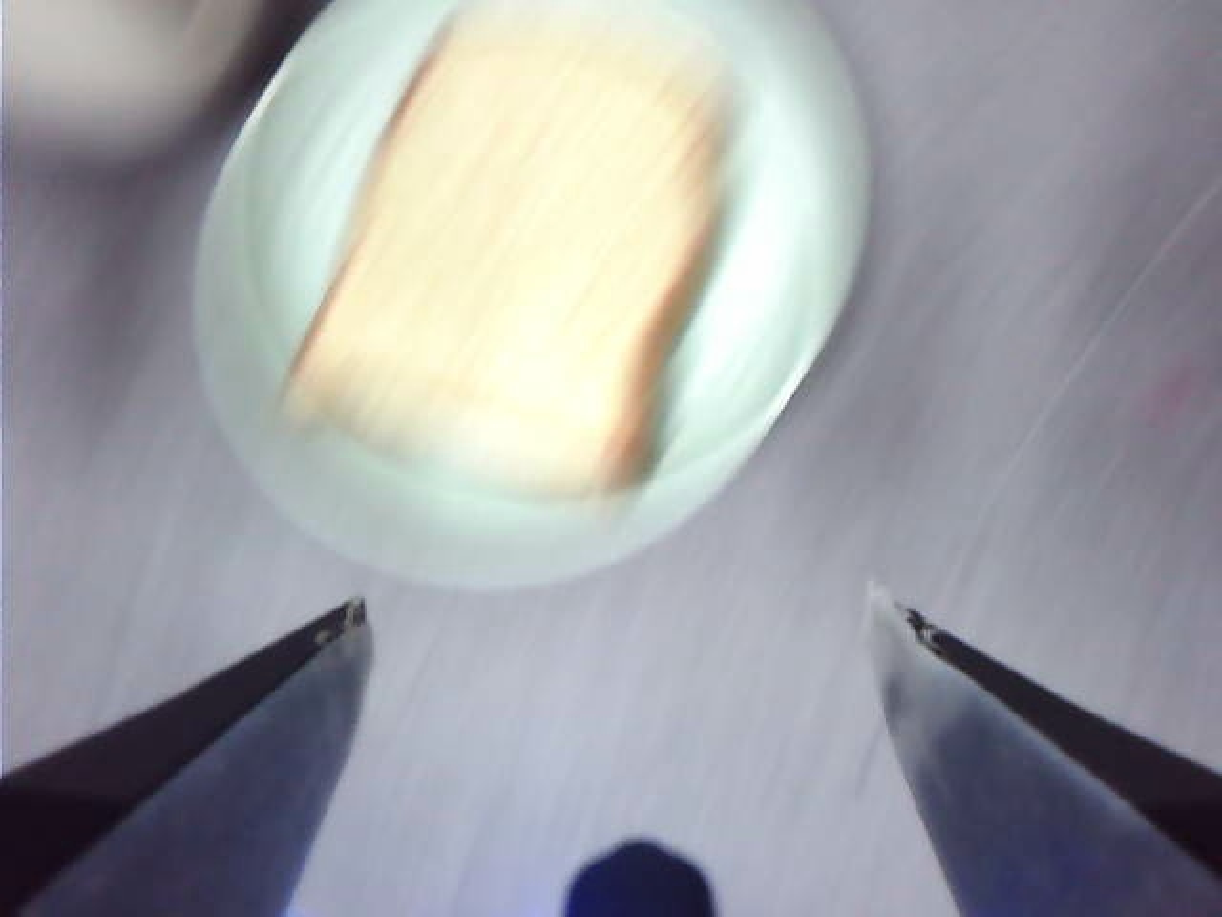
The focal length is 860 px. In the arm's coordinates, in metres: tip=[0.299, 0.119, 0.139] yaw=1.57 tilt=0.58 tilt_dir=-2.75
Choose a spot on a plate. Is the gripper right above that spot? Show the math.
Plate: at (802, 365)
Where the gripper would land: (724, 612)
Error right in the picture ~ 0.025 m
Error up in the picture ~ 0.066 m
Picture right, in the arm's axes = (cos(yaw), sin(yaw)) = (cos(1.57), sin(1.57)) = (0.001, 1.000)
Picture up, in the arm's axes = (-sin(yaw), cos(yaw)) = (-1.000, 0.001)
Move = error right * picture right + error up * picture up = 0.025 * (0.001, 1.000) + 0.066 * (-1.000, 0.001) = (-0.066, 0.025) m
Goal = tip + move = (0.299, 0.119) + (-0.066, 0.025) = (0.233, 0.144) m
Length of the move = sqrt((-0.066)**2 + 0.025**2) = 0.071 m
Lined up (within 0.02 m)? 0.071 >= 0.02, so no
